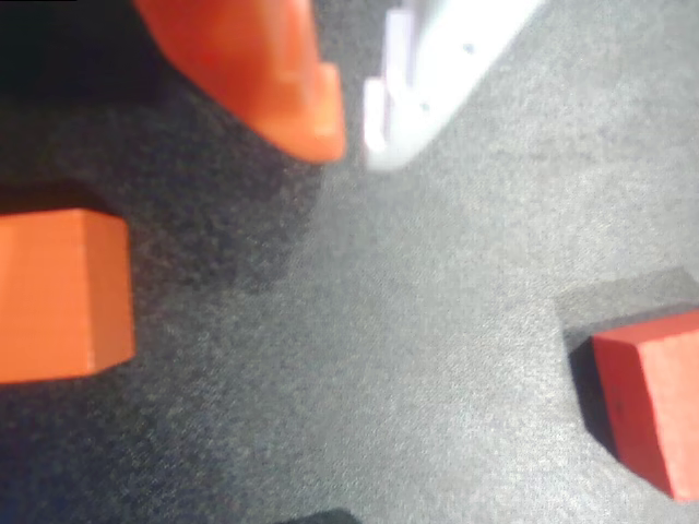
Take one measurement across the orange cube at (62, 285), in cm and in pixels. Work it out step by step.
Physical size ≈ 3.0 cm
Edge pixels: (58, 209), (68, 378)
Size in the image = √((68 − 58)² + (378 − 209)²) = 169 px
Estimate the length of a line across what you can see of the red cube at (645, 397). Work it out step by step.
Physical size ≈ 3.2 cm
Edge pixels: (645, 322), (645, 478)
Size in the image = 478 − 322 = 156 px
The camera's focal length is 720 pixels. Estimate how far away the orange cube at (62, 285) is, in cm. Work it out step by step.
Depth = focal length × physical size ÷ size in the image = 720 × 3.0 ÷ 169 = 12.8 cm
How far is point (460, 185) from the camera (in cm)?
15.6
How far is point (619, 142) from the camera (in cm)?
15.8
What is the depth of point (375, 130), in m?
0.157
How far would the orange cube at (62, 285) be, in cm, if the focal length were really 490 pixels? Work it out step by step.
Depth = focal length × physical size ÷ size in the image = 490 × 3.0 ÷ 169 = 8.7 cm
